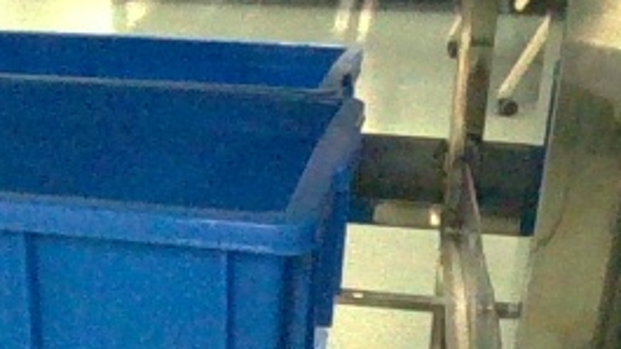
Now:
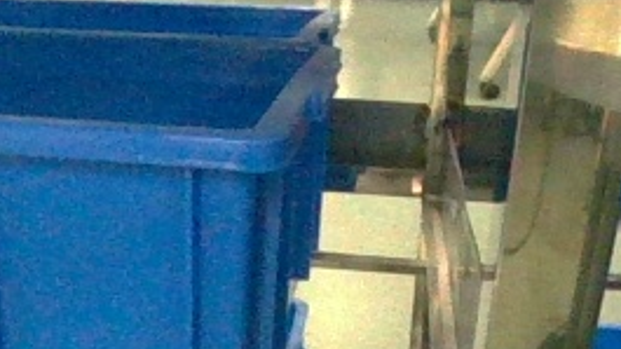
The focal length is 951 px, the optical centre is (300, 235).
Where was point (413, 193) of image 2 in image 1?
[431, 225]
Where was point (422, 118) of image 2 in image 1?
[442, 152]
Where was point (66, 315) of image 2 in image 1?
out of view
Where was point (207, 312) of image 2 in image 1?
out of view
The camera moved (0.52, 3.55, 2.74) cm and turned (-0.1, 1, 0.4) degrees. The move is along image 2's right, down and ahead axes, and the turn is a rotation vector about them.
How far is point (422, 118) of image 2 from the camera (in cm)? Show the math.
Same point in image 1: (442, 152)
Lens distortion: small
Without the rotation = (442, 152) rotated by (0.1, -1, -0.4) degrees = (425, 150)
Parallax in y = 150 − 118 = 32 px
Pixels from centre = 150 − 235 = -85 px
Depth = (focal length × move down − pixels from centre × move ahead) / parallax = (951 × 3.55 − (-85) × 2.74) / 32 = (3376.05 − (-232.9)) / 32 = 3608.95 / 32 = 112.8 cm
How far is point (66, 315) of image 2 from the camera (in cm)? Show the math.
Same point in image 1: out of view, so can't triangulate
Estimated depth ≈ 45.4 cm
